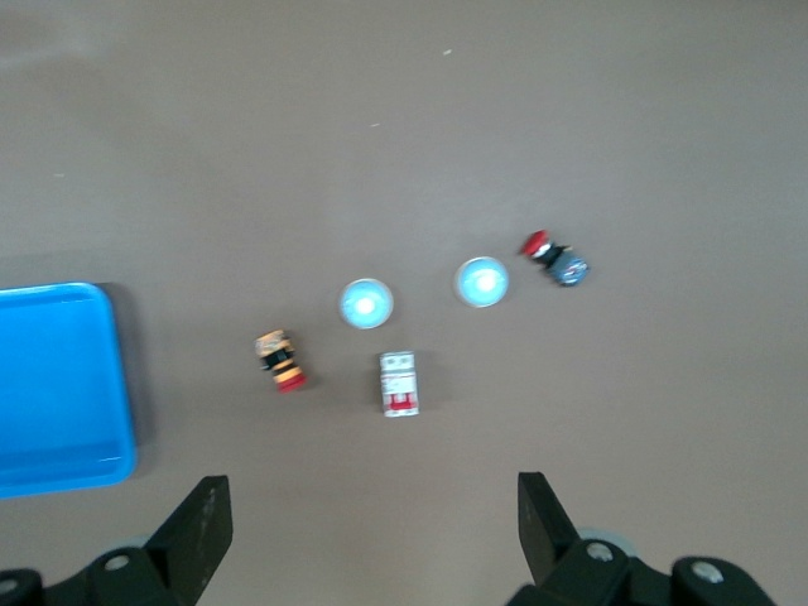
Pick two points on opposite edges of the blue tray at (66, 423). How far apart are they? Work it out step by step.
Physical span ≈ 26.1 cm
Edge pixels: (47, 285), (69, 488)
Apparent span = √((69 - 47)² + (488 - 285)²) = 204 px
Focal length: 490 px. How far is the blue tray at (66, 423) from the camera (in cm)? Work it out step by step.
Distance = focal length × physical span / apparent span = 490 × 26.1 / 204 = 62.7 cm
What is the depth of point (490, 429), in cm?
66.0
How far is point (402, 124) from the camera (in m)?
0.619
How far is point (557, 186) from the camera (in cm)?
62.9
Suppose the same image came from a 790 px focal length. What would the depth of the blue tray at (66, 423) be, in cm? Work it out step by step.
Distance = focal length × physical span / apparent span = 790 × 26.1 / 204 = 101.1 cm
